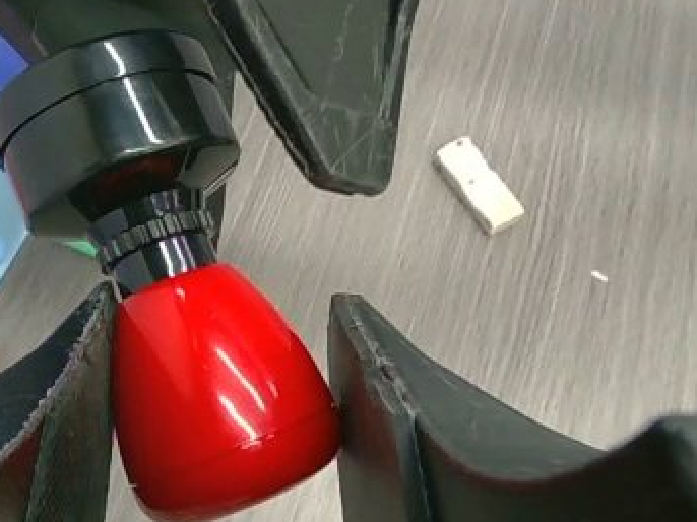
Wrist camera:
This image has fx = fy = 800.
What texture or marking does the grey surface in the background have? Fine streaks, like wood grain
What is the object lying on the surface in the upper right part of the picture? A small off-white rectangular block
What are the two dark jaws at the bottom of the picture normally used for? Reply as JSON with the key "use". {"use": "gripping and holding objects"}
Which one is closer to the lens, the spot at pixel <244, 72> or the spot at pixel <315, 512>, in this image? The spot at pixel <244, 72>.
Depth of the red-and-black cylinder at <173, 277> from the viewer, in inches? Approximately 5.0 in.
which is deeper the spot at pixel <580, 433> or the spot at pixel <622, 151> The spot at pixel <622, 151>.
